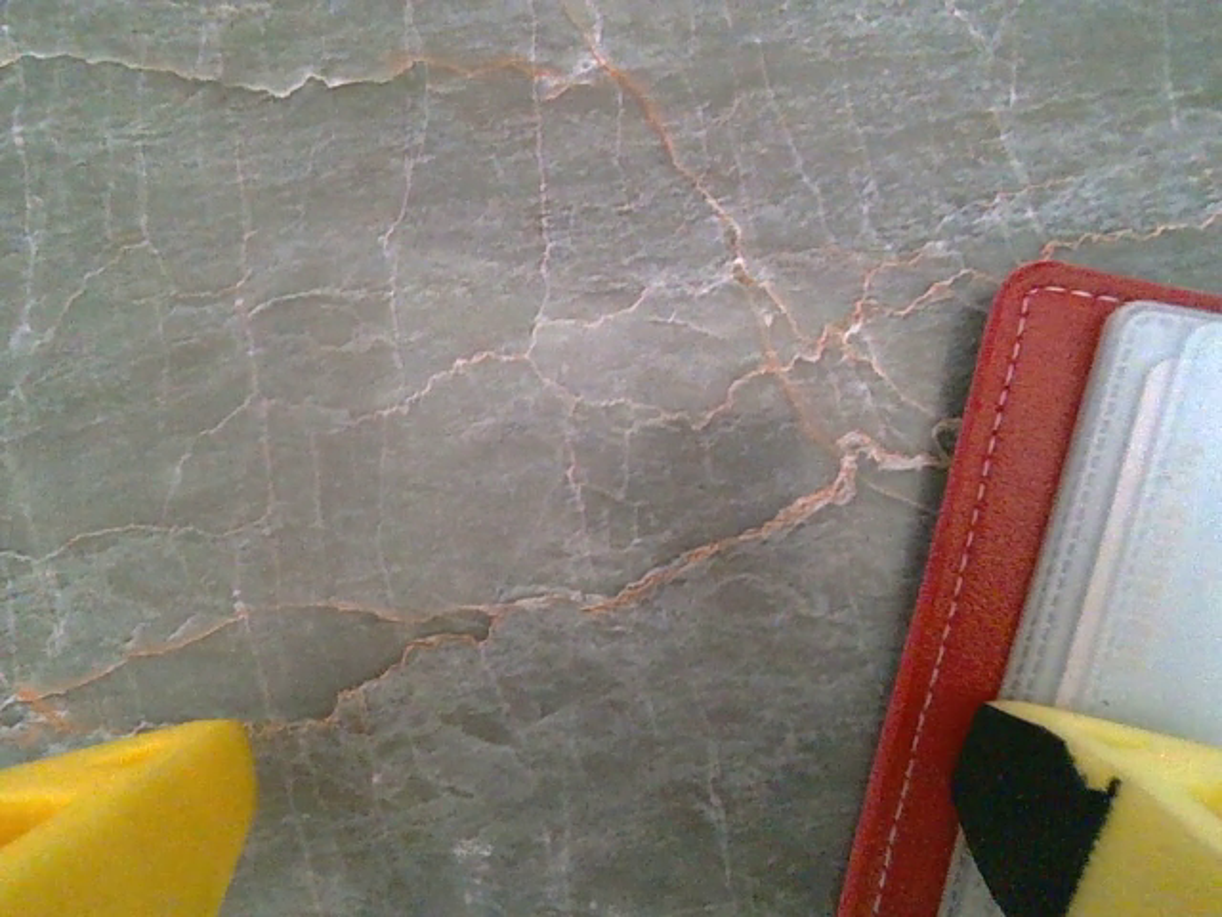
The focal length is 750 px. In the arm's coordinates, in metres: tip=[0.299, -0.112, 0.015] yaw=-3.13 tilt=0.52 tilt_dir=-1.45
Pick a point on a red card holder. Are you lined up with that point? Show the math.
Red card holder: pixel (1051, 310)
Going straight down, the gripper lands at: (615, 720)
Offset right in the picture ≈ 0.056 m
Offset up in the picture ≈ 0.052 m
Picture right, in the arm's axes = (cos(yaw), sin(yaw)) = (cos(-3.13), sin(-3.13)) = (-1.000, -0.012)
Picture up, in the arm's axes = (-sin(yaw), cos(yaw)) = (0.012, -1.000)
Move = offset right × picture right + offset up × picture up = 0.056 × (-1.000, -0.012) + 0.052 × (0.012, -1.000) = (-0.055, -0.053) m
Target = tip + move = (0.299, -0.112) + (-0.055, -0.053) = (0.244, -0.165) m
Length of the move = √((-0.055)² + (-0.053)²) = 0.076 m
Lined up (within 0.02 m)? 0.076 ≥ 0.02, so no
